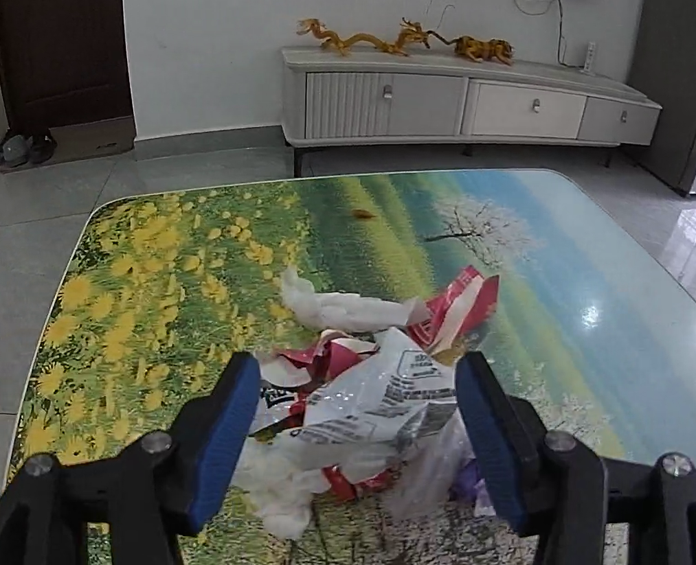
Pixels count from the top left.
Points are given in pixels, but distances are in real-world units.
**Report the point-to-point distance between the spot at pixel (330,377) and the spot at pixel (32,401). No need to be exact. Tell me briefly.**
21 cm or so.

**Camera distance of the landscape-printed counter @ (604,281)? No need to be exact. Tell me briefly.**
34 cm or so.

